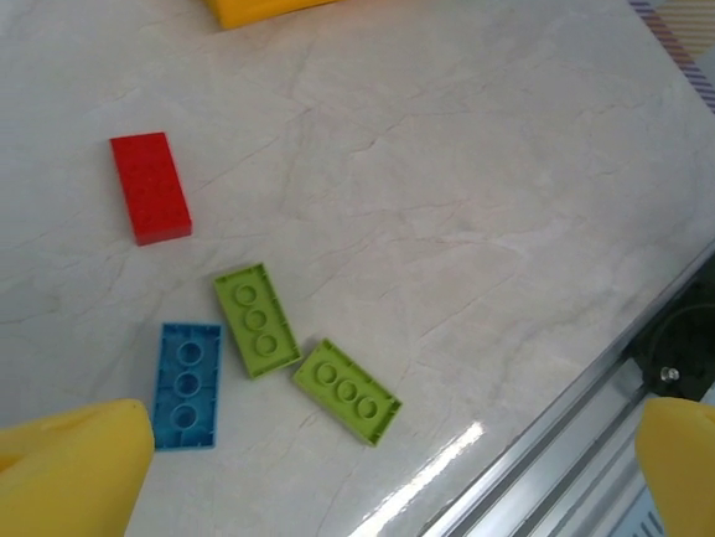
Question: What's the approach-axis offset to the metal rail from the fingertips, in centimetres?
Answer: 20.9

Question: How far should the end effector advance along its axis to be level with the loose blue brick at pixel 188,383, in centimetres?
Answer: 12.5

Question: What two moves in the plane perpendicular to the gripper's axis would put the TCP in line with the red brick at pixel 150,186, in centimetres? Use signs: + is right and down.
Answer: -14.0, 2.3

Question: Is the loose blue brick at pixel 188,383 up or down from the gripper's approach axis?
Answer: down

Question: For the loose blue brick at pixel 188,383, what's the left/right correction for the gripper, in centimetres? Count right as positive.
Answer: -10.4

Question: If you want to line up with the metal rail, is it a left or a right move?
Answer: right

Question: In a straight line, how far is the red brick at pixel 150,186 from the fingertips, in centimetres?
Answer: 24.5

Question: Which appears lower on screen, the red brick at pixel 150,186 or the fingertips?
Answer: the fingertips

